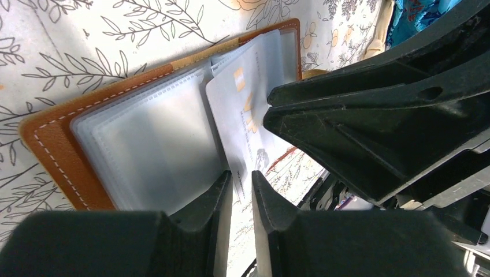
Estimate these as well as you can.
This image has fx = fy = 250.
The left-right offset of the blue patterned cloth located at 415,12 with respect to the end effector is 20.1 centimeters to the right.
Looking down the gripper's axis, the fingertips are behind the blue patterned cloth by 22.0 centimeters.
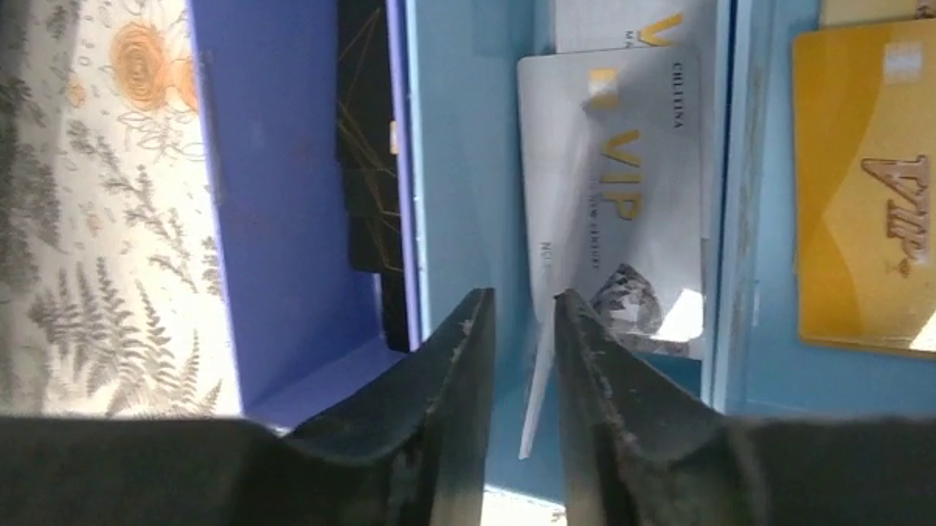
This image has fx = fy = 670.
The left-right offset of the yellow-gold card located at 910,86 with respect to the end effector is 9.9 centimeters to the right.
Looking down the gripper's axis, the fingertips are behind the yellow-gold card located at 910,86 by 5.4 centimeters.
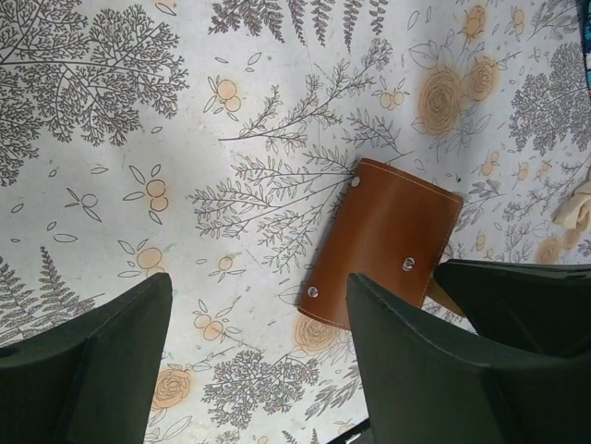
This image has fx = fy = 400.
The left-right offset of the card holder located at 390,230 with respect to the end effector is 7.8 centimeters to the right.
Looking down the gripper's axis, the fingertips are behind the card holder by 7.3 centimeters.
